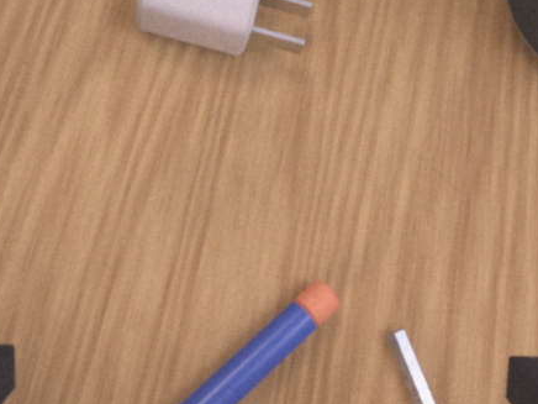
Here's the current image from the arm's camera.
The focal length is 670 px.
Please estimate how far the driver bit lies ahead of the gripper tips along its pointing axis. (Unit: cm) Answer: About 3.3 cm
left/right + up/down from the gripper axis to the charger
(Unit: cm) Answer: Left 1.4 cm, up 8.1 cm
Does the driver bit lie on the left-hand or right-hand side of the gripper? Answer: Right
Give the vertical distance between the gripper's pointing direction and the driver bit in the hand-mounted camera view. (Unit: cm) Answer: Down 2.2 cm
camera view, up or down, to get the fingers pointed at the pen Answer: Down
